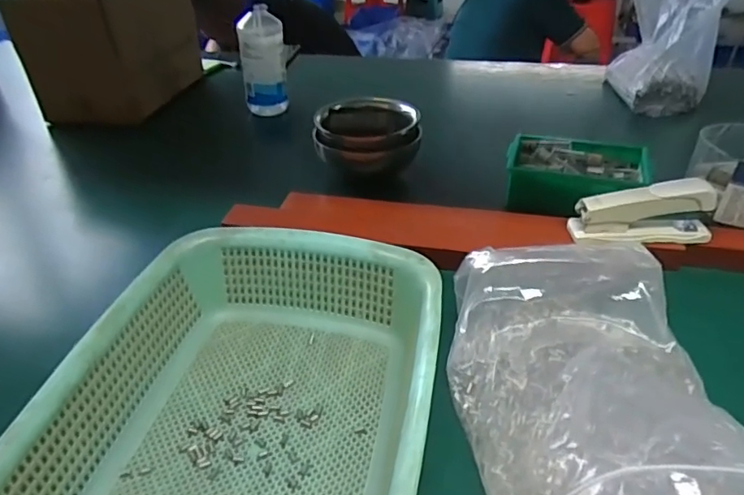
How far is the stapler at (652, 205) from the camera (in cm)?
49.8
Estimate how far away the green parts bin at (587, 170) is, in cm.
62.4
